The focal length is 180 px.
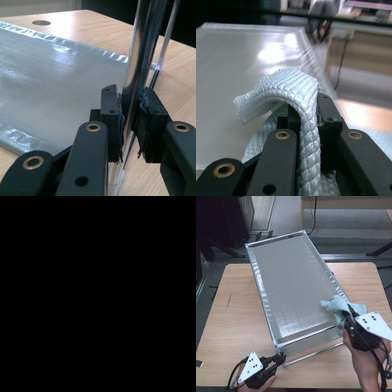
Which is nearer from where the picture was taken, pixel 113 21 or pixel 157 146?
pixel 157 146

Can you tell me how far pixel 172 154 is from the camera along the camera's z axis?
65 millimetres

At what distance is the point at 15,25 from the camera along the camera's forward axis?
45.7 centimetres

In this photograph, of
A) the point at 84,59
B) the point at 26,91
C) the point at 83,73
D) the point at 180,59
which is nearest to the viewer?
the point at 26,91

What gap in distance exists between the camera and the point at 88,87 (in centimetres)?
27.2

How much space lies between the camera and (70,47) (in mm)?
383

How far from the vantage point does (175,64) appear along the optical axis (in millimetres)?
370

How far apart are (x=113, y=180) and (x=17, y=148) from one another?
10.3 cm

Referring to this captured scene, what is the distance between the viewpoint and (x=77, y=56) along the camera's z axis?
0.354m

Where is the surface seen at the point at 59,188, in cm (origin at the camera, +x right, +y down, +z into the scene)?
(-1.0, 2.4, 4.8)

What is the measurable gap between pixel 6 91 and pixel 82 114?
11.0 cm

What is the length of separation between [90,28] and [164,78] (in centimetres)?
28.5

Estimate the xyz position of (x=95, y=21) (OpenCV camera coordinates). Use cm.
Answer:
(-0.6, -24.4, 56.7)

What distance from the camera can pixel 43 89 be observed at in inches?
10.22

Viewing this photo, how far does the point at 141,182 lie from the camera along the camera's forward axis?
0.160 meters

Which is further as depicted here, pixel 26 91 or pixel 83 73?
pixel 83 73

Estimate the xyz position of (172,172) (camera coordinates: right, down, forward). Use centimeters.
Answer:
(3.1, 3.1, 7.2)

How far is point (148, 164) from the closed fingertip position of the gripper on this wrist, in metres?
0.097

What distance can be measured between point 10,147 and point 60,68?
16.8 cm

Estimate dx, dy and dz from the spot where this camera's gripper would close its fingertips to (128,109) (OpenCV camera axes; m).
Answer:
(-0.001, 0.004, -0.021)

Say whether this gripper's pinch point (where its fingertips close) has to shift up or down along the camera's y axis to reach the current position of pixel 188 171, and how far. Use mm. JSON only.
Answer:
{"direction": "down", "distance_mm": 21}

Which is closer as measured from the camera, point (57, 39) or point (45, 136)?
point (45, 136)

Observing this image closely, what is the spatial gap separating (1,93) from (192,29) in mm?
953

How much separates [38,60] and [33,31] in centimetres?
15.4

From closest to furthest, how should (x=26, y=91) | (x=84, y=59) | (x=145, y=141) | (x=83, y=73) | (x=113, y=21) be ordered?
1. (x=145, y=141)
2. (x=26, y=91)
3. (x=83, y=73)
4. (x=84, y=59)
5. (x=113, y=21)

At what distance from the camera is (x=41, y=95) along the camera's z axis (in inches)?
9.76

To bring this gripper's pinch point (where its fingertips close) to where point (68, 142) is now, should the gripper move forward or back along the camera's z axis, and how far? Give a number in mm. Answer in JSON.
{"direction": "forward", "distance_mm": 79}
